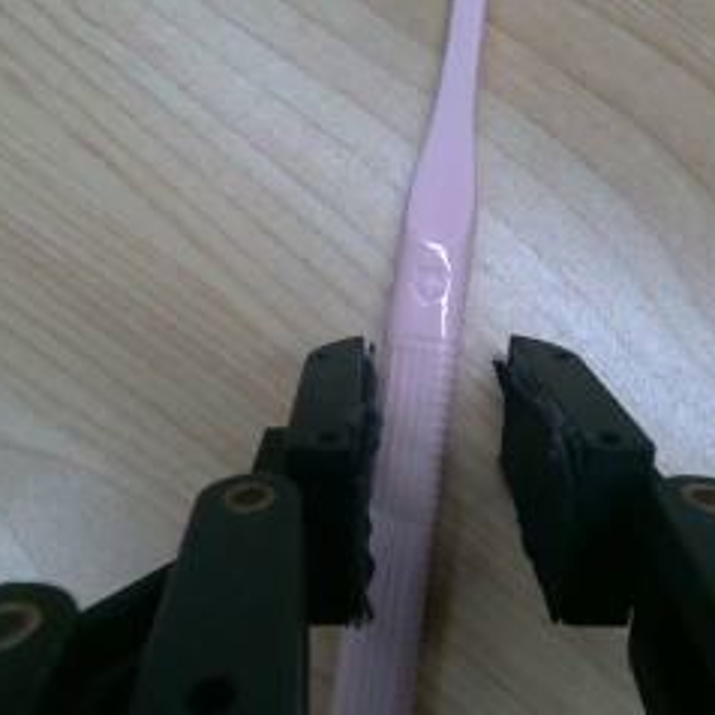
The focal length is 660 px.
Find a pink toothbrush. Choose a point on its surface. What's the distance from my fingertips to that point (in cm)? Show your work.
Where the fingertips would meet: at (432, 392), depth ≈ 11.2 cm
Pink toothbrush: at (374, 686), depth ≈ 9.7 cm
Ahead = object depth − fingertip depth = 9.7 − 11.2 = -1.5 cm
Right of the fingertips ≈ -1.0 cm
Down from the fingertips ≈ 4.3 cm
Straight-line distance = √(ahead² + right² + down²) = √((-1.5)² + (-1.0)² + 4.3²) = 4.7 cm
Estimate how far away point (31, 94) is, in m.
0.13
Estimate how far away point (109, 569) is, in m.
0.12
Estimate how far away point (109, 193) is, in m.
0.12
